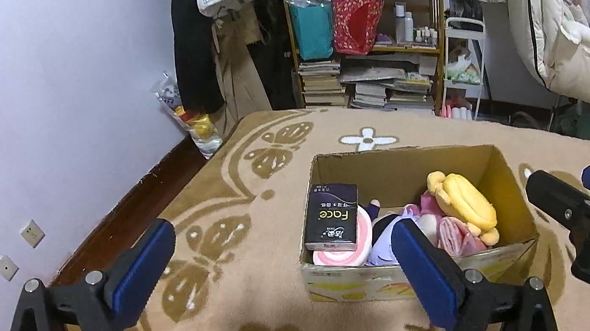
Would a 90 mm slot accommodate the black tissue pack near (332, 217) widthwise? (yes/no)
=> Yes
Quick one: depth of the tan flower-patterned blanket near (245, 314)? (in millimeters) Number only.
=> 264
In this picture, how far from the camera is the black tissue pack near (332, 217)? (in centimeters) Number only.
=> 23.0
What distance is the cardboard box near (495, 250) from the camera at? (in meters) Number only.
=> 0.160
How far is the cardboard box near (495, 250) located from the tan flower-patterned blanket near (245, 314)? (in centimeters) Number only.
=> 27.7
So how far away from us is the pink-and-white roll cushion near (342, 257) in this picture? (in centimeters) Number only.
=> 21.9
